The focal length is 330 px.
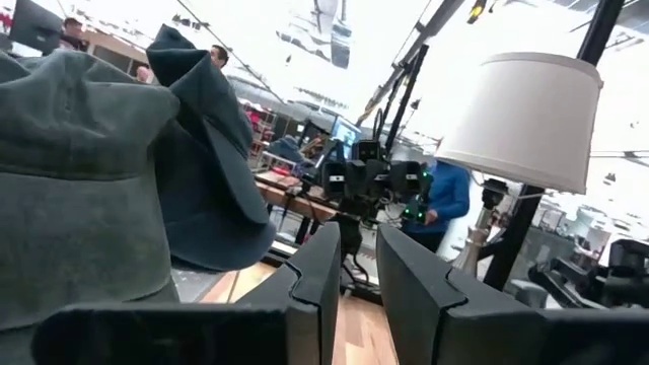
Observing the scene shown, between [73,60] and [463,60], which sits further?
[463,60]

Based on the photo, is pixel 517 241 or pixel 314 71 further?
pixel 314 71

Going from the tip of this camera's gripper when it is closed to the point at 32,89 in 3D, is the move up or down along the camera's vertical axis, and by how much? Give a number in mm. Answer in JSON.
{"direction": "up", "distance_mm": 73}

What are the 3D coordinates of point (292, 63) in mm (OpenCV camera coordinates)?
(-520, -1847, 4973)

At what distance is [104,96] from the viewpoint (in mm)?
213

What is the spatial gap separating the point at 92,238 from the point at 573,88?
0.680 meters

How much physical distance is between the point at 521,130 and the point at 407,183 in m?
0.211

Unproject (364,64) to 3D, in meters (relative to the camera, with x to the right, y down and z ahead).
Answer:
(0.533, -1.707, 4.635)

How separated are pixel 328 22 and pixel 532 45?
2333mm

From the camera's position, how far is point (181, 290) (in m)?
0.270

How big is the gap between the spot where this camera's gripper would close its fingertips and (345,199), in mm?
577

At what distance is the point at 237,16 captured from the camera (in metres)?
4.601

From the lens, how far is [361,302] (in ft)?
2.358

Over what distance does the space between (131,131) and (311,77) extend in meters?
5.011

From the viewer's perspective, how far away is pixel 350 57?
4.579 m

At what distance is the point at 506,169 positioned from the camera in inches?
21.61

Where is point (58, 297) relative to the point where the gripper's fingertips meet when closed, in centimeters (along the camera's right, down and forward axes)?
(-14.3, 3.7, 5.1)

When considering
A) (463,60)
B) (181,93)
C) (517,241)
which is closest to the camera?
(181,93)

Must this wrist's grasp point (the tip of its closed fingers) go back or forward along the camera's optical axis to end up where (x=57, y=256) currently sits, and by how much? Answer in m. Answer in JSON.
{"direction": "forward", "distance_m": 0.061}

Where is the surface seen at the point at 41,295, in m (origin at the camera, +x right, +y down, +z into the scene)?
(-0.139, 0.054, 0.158)

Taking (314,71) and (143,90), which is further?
(314,71)

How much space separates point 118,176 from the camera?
22.0cm

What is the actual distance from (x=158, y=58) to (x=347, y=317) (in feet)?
1.745

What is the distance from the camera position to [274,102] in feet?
16.845

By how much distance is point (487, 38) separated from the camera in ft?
11.700

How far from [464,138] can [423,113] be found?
12.124 feet

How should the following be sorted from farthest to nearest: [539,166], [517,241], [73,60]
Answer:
[517,241]
[539,166]
[73,60]
